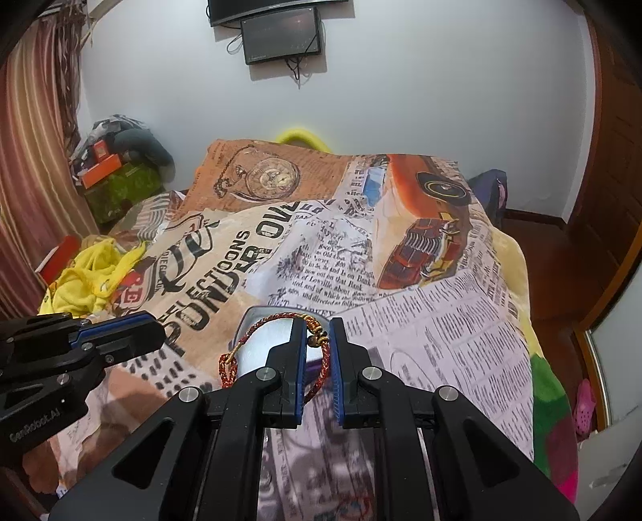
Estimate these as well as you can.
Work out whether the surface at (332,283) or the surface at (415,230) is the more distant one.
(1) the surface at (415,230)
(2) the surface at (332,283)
1
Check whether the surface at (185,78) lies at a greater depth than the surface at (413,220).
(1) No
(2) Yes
2
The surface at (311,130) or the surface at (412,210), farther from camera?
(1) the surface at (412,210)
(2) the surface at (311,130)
2
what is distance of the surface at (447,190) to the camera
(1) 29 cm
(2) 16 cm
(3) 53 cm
3
